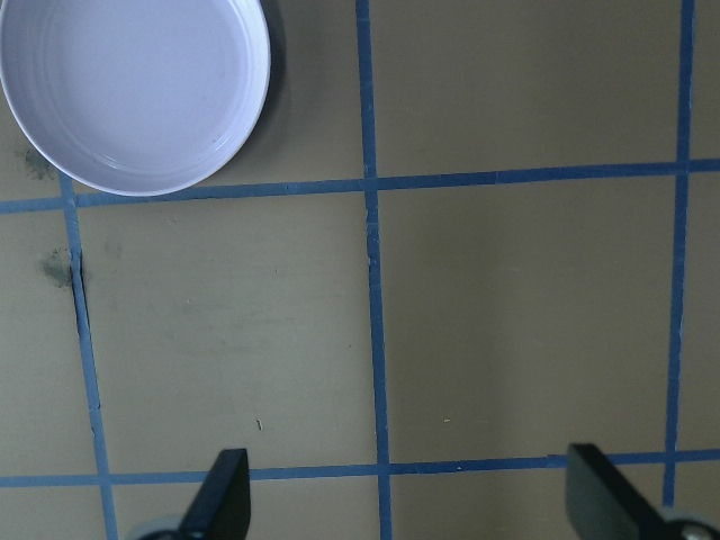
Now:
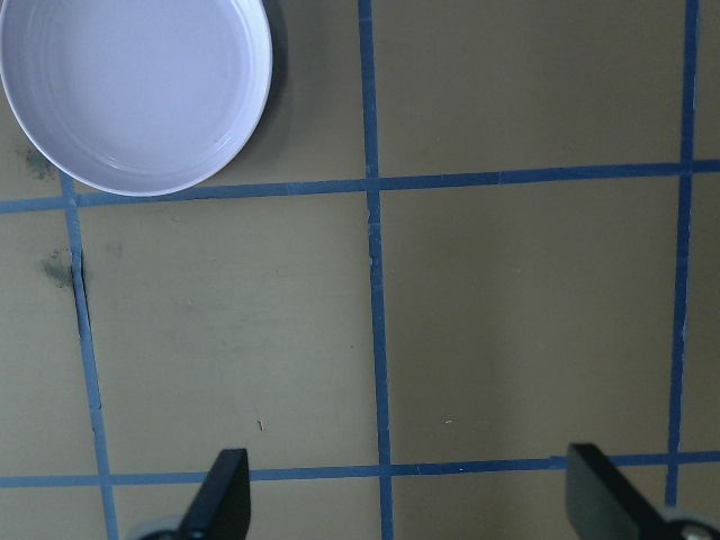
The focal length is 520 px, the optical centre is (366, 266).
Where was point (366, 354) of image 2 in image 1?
[364, 354]
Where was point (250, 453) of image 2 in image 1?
[250, 453]
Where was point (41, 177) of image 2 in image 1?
[40, 177]
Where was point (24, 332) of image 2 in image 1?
[23, 332]
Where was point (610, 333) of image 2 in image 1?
[607, 332]
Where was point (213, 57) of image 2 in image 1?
[211, 58]
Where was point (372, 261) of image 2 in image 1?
[370, 260]
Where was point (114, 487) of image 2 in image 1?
[113, 487]
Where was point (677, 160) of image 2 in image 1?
[674, 159]
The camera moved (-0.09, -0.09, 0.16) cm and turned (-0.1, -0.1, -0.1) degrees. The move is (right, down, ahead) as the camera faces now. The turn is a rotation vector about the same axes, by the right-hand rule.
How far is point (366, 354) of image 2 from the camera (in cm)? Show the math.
Same point in image 1: (364, 354)
Lens distortion: small
Corrected for the turn = (364, 354) rotated by (0.1, 0.1, 0.1) degrees = (365, 353)
Disparity in x = 365 - 366 = -1 px, too small to triangulate
Depth by eye ≈ 42.4 cm
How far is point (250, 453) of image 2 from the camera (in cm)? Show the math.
Same point in image 1: (250, 453)
Lens distortion: small
Corrected for the turn = (250, 453) rotated by (0.1, 0.1, 0.1) degrees = (251, 452)
Disparity in x = 251 - 250 = 1 px, too small to triangulate
Depth by eye ≈ 43.9 cm
